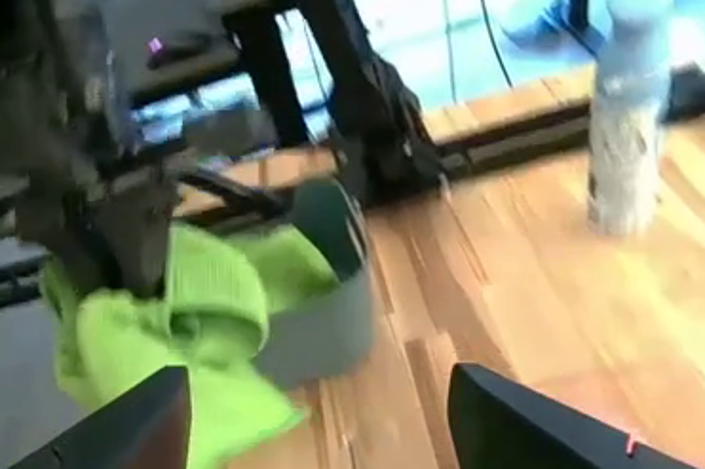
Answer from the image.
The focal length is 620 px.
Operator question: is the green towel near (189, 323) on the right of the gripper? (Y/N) N.
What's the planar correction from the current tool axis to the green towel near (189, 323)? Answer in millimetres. left by 54 and down by 77
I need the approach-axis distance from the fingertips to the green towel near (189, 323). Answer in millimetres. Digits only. 199
